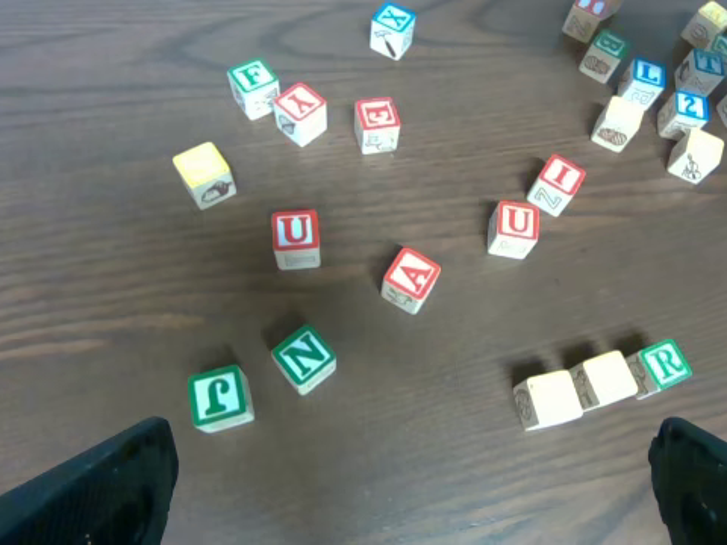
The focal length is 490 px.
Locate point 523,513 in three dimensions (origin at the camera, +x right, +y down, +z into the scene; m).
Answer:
(0.099, 0.150, 0.295)

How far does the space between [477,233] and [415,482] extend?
0.18m

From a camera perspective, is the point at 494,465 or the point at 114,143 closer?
the point at 494,465

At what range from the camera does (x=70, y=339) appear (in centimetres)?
32.9

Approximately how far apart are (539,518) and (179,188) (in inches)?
13.28

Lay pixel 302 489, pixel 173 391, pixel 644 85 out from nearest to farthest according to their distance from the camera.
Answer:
pixel 302 489 < pixel 173 391 < pixel 644 85

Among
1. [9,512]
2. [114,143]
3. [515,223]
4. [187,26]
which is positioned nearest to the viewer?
[9,512]

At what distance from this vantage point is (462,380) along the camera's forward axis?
32.8 centimetres

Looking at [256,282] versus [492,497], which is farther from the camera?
[256,282]

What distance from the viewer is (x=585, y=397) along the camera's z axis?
312 millimetres

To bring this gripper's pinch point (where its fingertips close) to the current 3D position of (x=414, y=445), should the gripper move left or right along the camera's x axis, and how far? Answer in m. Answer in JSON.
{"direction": "right", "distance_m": 0.025}

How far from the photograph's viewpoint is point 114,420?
30.9cm

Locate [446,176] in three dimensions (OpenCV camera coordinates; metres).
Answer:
(0.068, -0.078, 0.397)

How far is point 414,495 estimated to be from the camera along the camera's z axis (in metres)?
0.30

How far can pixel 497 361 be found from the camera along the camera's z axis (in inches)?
13.19

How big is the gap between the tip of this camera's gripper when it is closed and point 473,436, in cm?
23.8

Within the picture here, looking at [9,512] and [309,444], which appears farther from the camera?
[309,444]

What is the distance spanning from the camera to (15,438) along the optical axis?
0.30 m

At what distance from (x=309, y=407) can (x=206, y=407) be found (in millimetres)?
63

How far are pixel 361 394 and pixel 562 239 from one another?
20.0 centimetres

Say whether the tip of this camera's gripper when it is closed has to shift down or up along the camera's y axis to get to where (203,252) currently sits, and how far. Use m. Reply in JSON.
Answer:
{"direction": "up", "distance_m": 0.048}

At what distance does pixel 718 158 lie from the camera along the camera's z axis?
1.275 feet

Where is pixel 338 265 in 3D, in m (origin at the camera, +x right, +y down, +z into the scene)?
(-0.017, -0.005, 0.359)

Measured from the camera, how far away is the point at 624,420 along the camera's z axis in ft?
1.06

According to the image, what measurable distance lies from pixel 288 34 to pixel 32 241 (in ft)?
0.88

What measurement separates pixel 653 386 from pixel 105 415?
347 mm

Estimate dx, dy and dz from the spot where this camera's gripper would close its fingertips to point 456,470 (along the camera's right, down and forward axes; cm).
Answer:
(5.1, 9.0, 20.9)
